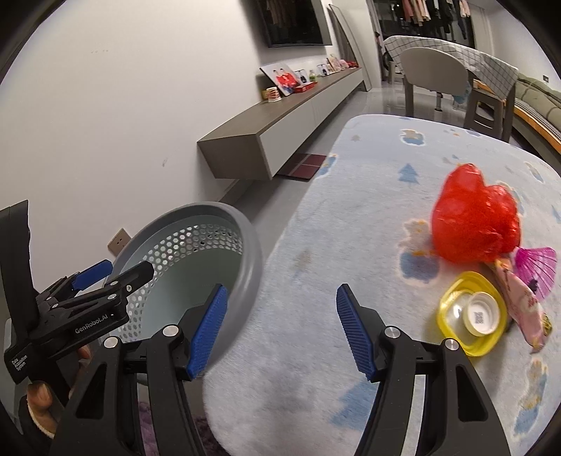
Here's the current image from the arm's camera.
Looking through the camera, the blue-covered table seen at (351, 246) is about 22.0 centimeters away.
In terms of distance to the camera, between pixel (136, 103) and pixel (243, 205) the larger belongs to pixel (243, 205).
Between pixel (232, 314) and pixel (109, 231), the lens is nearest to pixel (232, 314).
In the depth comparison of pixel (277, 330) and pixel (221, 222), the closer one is pixel (277, 330).
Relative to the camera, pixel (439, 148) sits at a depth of 30.9 centimeters.
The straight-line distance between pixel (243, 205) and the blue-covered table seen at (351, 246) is 92.9 centimeters.
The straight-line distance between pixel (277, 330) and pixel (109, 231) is 71.8 centimeters.
